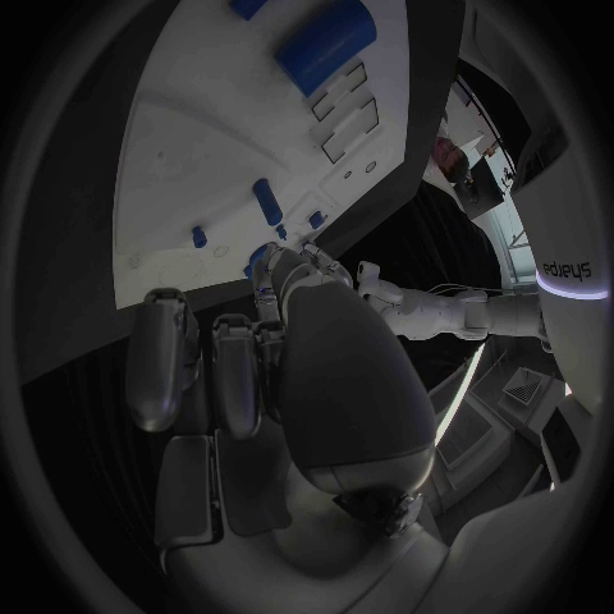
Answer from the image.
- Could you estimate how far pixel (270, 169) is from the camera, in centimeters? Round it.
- 14 cm
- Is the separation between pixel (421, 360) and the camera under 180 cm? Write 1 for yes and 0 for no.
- 1
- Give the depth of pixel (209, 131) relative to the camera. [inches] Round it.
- 3 in
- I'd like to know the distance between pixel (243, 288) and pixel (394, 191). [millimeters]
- 483 mm
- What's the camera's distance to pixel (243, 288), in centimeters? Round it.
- 42 cm
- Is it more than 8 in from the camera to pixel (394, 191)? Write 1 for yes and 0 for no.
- 1
